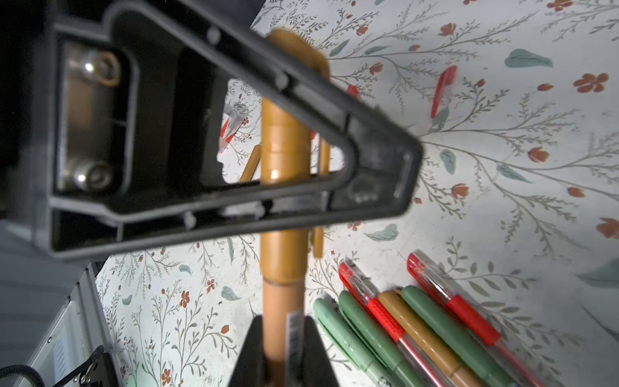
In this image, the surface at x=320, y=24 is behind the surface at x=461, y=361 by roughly 22 centimetres.
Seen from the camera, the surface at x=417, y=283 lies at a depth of 20 centimetres.
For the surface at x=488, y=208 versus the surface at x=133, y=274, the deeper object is the surface at x=133, y=274.
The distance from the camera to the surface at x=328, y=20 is 38 centimetres.
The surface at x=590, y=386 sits 15 centimetres from the camera.
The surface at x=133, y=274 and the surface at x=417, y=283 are 41 centimetres apart.
